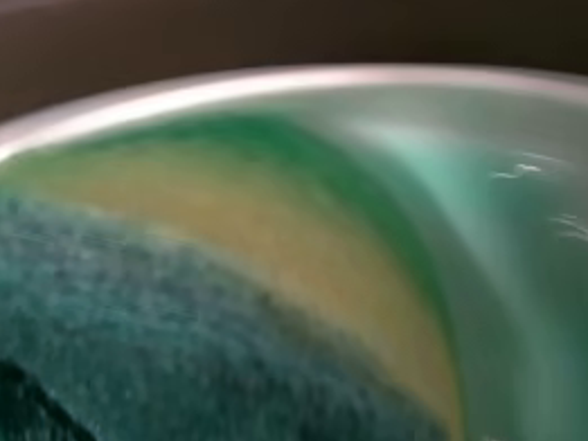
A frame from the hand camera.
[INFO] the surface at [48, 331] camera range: 2.8 in.
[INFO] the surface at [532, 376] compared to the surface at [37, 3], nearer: The surface at [37, 3].
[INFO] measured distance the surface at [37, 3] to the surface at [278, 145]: 1.2 in.
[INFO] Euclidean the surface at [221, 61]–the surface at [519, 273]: 1.8 in.
